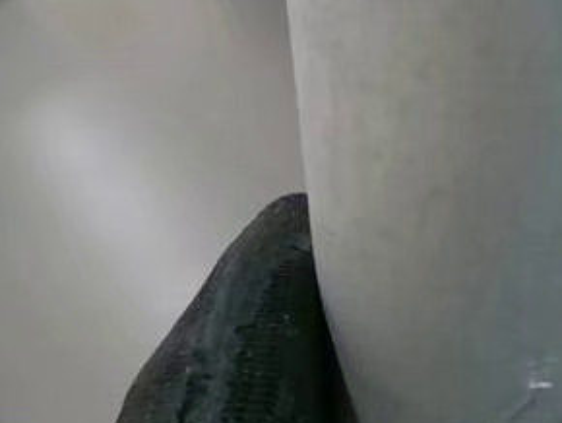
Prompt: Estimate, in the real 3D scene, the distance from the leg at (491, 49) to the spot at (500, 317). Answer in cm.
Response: 2.2 centimetres

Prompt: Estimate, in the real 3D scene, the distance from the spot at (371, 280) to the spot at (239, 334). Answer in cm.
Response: 1.3 centimetres

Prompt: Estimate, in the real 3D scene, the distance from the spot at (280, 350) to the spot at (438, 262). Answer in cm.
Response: 1.8 centimetres

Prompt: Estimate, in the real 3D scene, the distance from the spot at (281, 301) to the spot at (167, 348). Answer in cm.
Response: 1.1 centimetres

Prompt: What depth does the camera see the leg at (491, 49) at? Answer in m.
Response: 0.052 metres

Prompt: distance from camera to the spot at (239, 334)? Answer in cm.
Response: 7.1 centimetres

